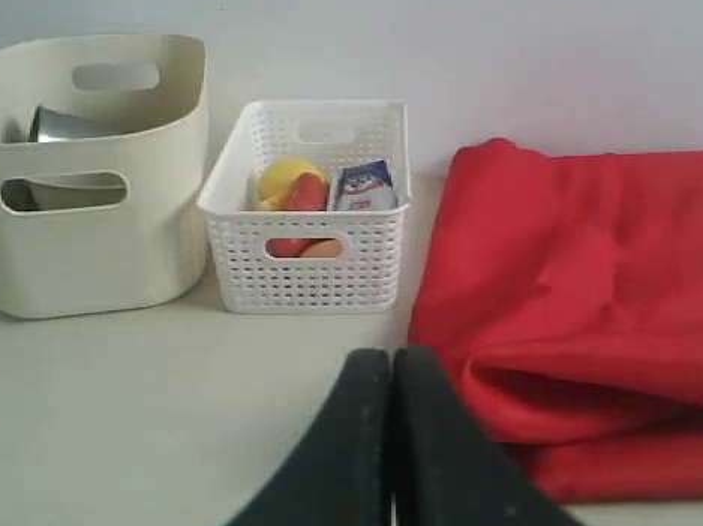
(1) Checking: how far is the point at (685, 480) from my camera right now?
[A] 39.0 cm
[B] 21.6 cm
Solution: [A]
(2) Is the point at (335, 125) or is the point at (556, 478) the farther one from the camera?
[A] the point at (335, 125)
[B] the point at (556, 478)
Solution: [A]
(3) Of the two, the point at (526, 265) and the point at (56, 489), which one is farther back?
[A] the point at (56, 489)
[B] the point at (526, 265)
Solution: [B]
